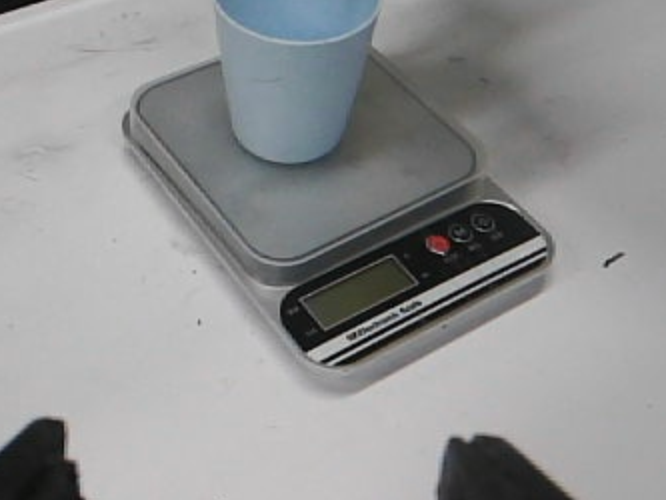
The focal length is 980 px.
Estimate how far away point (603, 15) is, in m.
0.637
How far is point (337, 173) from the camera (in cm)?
47.6
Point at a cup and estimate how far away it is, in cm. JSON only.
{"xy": [297, 5], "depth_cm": 46.6}
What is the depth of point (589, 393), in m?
0.443
